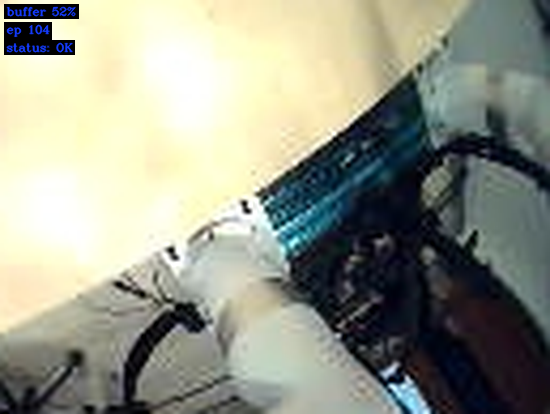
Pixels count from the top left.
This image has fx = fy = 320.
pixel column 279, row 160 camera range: 15 inches.
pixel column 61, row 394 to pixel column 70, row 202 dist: 56 inches.
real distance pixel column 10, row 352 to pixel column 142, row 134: 52 inches.
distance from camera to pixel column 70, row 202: 11 inches.
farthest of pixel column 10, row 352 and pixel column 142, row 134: Pixel column 10, row 352.
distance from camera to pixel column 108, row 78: 11 inches.
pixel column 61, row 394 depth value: 45 inches.
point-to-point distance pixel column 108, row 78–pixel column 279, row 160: 8 inches.
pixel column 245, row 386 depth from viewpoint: 10 inches.
